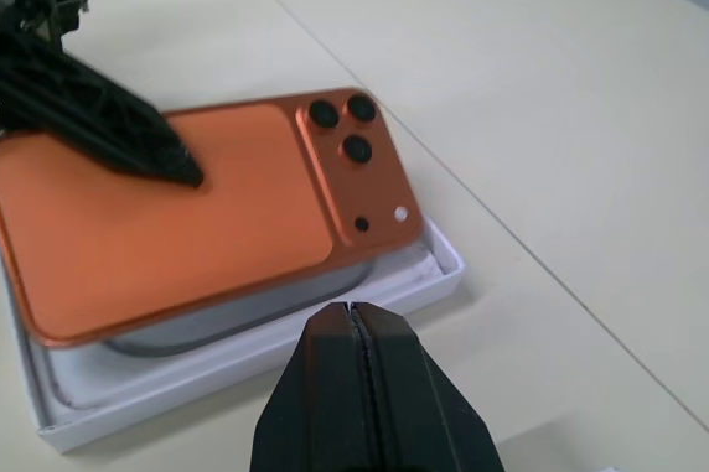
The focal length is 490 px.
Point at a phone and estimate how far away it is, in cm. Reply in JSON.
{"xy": [305, 196], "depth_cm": 19.1}
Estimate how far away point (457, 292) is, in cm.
23.3
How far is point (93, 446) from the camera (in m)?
0.178
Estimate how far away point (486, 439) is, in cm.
6.4
